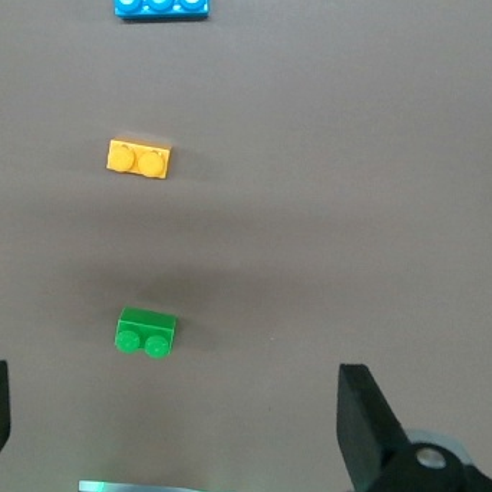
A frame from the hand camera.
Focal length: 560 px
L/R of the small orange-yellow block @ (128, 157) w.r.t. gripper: left
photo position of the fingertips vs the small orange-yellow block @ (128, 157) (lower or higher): lower
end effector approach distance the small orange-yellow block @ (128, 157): 414 mm
